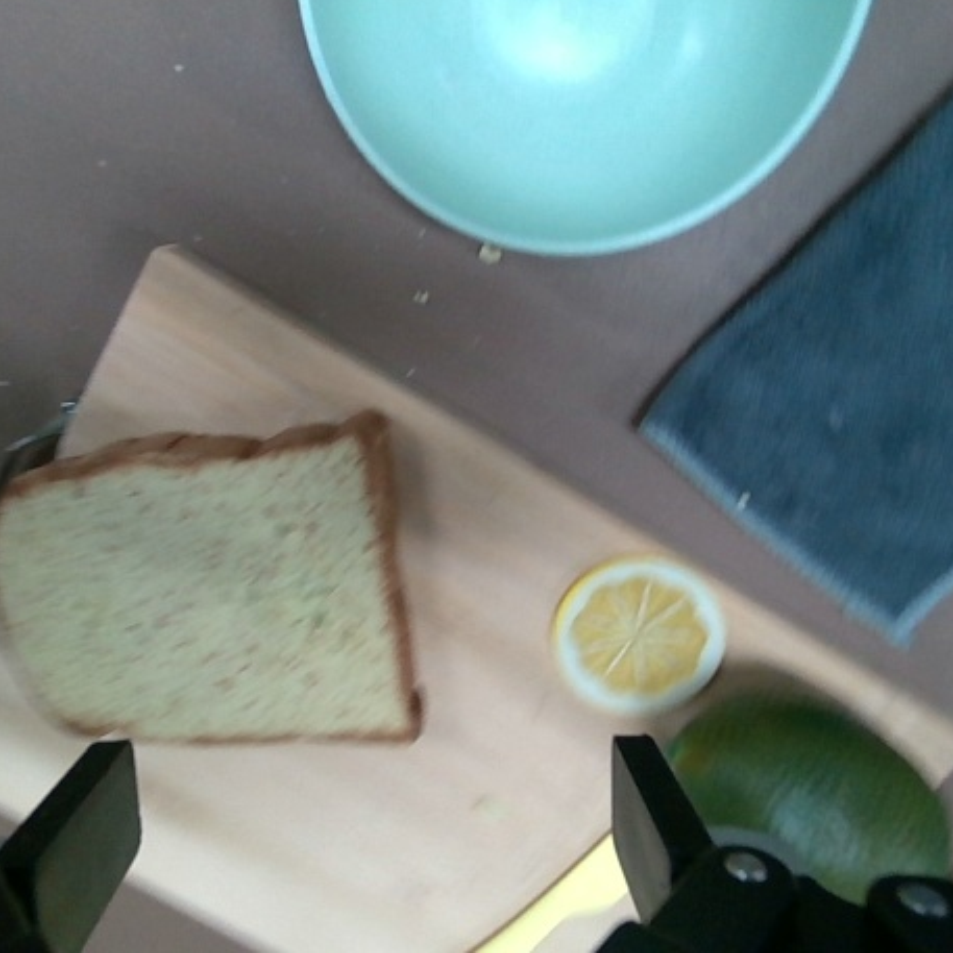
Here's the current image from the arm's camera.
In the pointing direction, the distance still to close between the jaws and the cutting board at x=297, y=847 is 14.7 centimetres.
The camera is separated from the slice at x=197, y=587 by 27.2 centimetres.
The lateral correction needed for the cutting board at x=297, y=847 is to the left.
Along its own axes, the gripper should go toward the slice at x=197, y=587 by 6.7 centimetres to the left and 0.3 centimetres up.
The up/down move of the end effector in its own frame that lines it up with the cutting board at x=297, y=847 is 11.6 centimetres down.
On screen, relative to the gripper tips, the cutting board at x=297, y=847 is lower.
